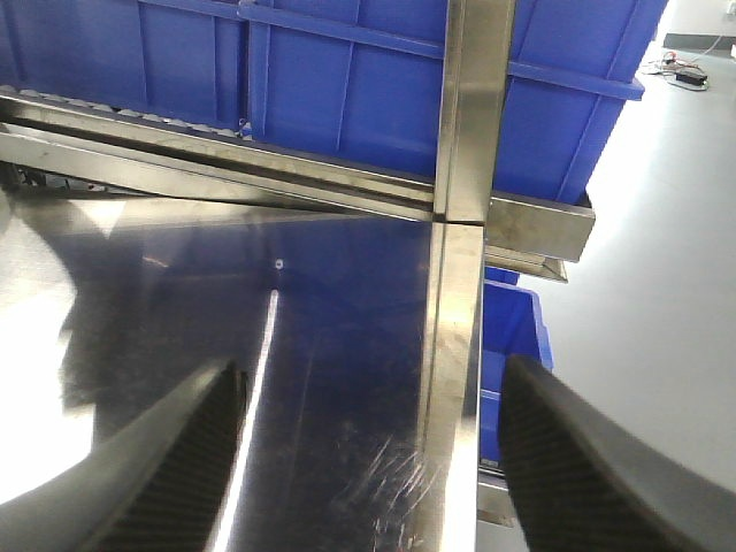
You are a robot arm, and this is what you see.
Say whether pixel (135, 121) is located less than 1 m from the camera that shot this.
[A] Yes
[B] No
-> [A] Yes
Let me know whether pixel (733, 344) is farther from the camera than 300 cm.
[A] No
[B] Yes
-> [A] No
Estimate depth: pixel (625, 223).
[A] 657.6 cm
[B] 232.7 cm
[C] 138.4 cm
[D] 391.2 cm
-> [B] 232.7 cm
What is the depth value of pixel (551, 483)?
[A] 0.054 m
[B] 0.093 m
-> [B] 0.093 m
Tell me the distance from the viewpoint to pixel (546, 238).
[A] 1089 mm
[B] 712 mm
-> [B] 712 mm
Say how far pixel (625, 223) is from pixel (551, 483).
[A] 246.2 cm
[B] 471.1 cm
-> [A] 246.2 cm
